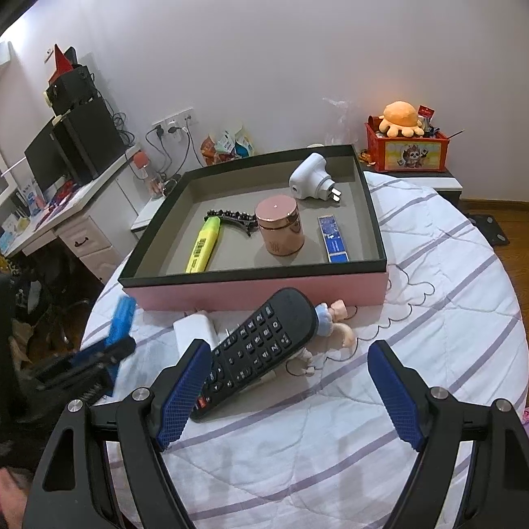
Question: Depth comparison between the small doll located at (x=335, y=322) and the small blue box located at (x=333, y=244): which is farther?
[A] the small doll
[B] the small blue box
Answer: B

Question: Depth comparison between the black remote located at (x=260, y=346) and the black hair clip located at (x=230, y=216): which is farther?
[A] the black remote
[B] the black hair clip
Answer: B

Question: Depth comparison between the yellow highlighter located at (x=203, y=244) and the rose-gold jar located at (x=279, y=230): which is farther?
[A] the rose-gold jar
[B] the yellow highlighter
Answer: B

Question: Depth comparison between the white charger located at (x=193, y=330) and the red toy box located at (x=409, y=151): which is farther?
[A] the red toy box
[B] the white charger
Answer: A

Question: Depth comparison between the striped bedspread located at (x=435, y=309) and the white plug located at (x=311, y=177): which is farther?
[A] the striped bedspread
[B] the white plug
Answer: B

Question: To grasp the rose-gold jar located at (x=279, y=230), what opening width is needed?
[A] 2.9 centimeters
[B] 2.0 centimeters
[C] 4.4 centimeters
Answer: C

